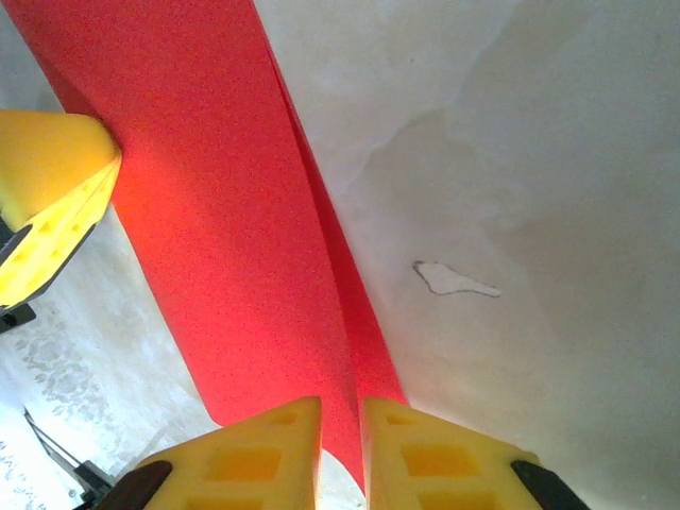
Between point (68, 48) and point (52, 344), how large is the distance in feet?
0.88

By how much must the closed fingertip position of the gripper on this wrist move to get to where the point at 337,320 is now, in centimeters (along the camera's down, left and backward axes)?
(-2.1, 0.1, -0.9)

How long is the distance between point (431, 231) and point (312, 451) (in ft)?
0.14

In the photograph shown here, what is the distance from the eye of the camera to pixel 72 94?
13.6 centimetres

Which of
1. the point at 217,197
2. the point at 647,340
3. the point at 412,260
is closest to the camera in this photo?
the point at 647,340

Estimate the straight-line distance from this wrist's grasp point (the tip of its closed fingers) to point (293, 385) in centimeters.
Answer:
3.5

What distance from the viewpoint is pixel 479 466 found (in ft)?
0.21

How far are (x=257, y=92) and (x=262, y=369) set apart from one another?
84mm

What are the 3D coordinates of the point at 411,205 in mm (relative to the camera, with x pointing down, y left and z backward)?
(-10, -13, -78)

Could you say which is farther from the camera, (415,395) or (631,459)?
(415,395)

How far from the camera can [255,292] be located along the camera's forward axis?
0.12 meters

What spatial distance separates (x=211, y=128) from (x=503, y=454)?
0.09 m

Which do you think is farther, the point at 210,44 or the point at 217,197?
the point at 217,197

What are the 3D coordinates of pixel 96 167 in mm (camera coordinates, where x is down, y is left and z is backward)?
(-27, 71, -120)

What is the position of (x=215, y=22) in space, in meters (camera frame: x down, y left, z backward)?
(-0.050, 0.027, -0.088)

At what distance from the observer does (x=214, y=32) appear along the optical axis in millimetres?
89

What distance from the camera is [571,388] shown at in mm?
73

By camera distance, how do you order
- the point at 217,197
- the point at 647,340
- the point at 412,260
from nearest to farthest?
the point at 647,340 → the point at 412,260 → the point at 217,197

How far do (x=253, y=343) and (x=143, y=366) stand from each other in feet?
0.35

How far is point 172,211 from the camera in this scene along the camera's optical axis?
12.8cm

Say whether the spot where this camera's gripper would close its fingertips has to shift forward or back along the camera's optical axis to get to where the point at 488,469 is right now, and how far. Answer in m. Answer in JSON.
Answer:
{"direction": "back", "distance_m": 0.032}

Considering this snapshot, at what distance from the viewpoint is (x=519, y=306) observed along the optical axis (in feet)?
0.24

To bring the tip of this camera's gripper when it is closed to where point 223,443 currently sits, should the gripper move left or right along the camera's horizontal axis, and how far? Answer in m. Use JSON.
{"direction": "left", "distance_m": 0.020}

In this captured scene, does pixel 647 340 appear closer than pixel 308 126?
Yes

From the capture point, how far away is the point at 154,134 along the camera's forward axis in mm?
118

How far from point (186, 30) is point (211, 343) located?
9.9 centimetres

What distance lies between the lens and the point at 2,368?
1.904ft
